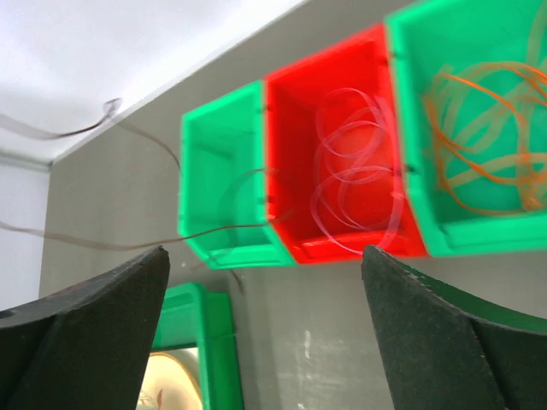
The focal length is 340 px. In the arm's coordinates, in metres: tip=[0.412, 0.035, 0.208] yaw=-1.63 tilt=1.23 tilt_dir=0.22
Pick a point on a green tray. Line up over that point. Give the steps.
Green tray: pixel (181, 322)
Spot straight below the gripper: (398, 275)
Error right in the image ≈ -0.297 m
Error up in the image ≈ -0.054 m
Image right, in the arm's axes = (cos(yaw), sin(yaw)) = (cos(-1.63), sin(-1.63)) = (-0.059, -0.998)
Image up, in the arm's axes = (-sin(yaw), cos(yaw)) = (0.998, -0.059)
Move = error right * image right + error up * image up = -0.297 * (-0.059, -0.998) + (-0.054) * (0.998, -0.059) = (-0.036, 0.300) m
New position = tip + move = (0.412, 0.035) + (-0.036, 0.300) = (0.376, 0.335) m
Distance to move = sqrt((-0.036)^2 + 0.300^2) = 0.302 m
Lined up already (within 0.02 m)? 0.302 >= 0.02, so no
